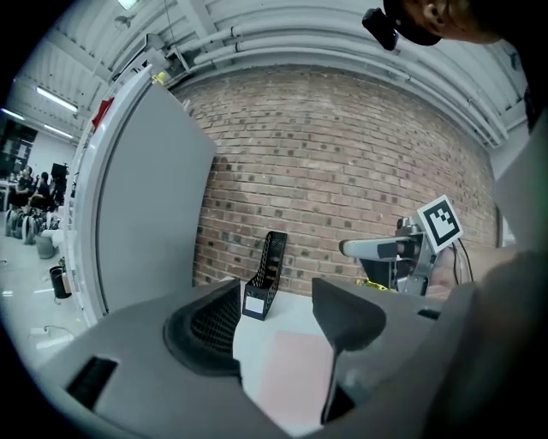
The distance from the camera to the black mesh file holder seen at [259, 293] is 392 mm.
